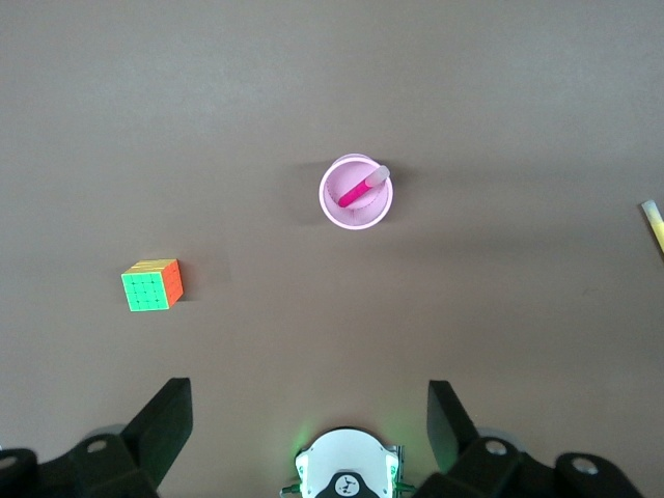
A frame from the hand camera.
[request] How far must you still advance to be level with the pink cup located at (x=324, y=197)? Answer in centimeters.
[reply] 34.9
[request] How much should the claw move across and up or down to aim at the pink marker located at (x=361, y=189)? Answer in centimeters. Positive means right and down.
[reply] +4.4, -11.3
[request] How much more must the gripper move forward for its fingers to be level with the pink marker located at (x=361, y=189)? Answer in centimeters.
[reply] 37.1
